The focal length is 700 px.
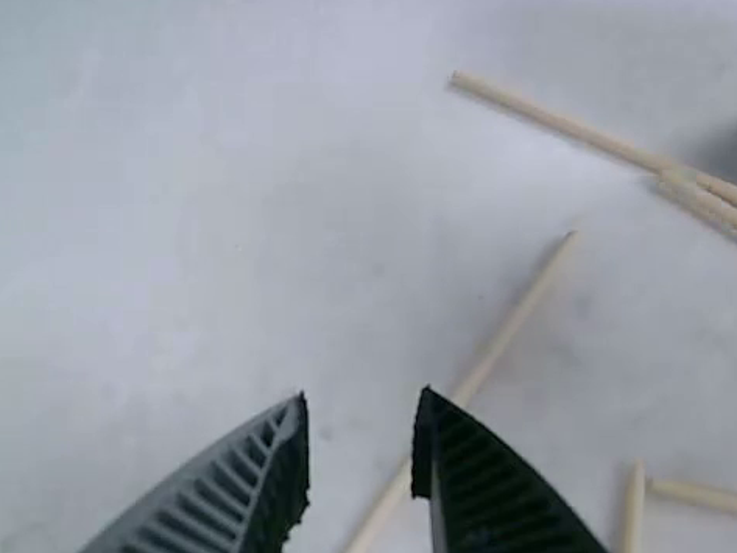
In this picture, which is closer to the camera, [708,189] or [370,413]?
[370,413]

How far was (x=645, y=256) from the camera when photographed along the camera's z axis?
23.6cm

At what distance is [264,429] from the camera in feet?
0.394

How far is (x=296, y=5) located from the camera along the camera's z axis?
1.133ft

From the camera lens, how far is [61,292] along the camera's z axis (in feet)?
0.842

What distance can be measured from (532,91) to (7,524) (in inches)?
9.59

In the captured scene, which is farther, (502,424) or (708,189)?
(708,189)

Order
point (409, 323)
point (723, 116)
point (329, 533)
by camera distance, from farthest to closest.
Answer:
1. point (723, 116)
2. point (409, 323)
3. point (329, 533)

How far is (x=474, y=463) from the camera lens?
0.110 meters

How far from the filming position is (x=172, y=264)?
258 millimetres

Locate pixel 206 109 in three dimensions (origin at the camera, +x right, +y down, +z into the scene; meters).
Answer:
(-0.071, -0.073, 0.307)

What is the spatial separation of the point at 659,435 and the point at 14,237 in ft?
0.792

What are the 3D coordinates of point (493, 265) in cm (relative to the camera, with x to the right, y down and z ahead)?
(4.3, -0.4, 24.1)

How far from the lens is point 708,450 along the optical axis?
0.649 ft

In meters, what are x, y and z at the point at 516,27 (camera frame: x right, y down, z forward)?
(0.065, -0.110, 0.314)

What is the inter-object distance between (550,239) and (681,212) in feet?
0.147

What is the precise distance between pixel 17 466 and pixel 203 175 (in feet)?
0.418

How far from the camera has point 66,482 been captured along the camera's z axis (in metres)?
0.214

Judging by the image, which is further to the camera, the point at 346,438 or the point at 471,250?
the point at 471,250

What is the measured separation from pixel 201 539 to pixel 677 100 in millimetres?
253

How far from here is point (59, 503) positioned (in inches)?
8.26

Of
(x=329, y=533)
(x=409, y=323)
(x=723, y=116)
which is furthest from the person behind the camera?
(x=723, y=116)

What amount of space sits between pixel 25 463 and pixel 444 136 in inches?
7.46
